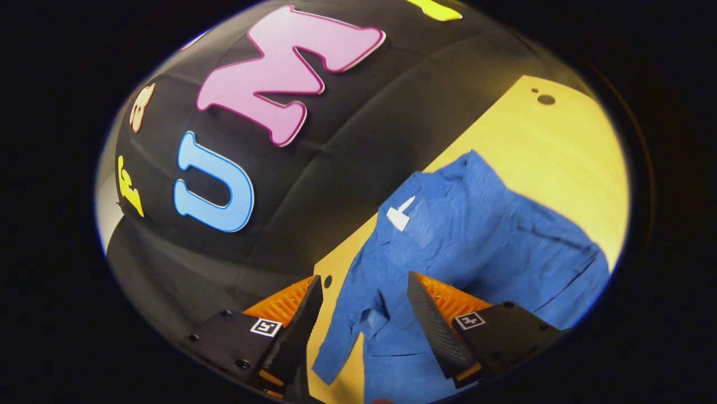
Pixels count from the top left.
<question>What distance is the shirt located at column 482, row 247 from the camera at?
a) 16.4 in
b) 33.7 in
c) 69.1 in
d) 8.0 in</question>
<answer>d)</answer>
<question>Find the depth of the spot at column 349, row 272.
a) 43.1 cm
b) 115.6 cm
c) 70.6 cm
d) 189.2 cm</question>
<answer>a)</answer>
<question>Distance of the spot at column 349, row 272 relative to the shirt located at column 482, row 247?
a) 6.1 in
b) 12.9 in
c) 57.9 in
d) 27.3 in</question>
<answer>b)</answer>
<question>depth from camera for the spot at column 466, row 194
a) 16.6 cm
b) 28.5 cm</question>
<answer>b)</answer>
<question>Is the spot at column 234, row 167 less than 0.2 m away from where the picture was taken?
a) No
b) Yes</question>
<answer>a)</answer>
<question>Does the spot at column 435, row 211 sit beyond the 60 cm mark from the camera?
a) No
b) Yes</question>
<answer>a)</answer>
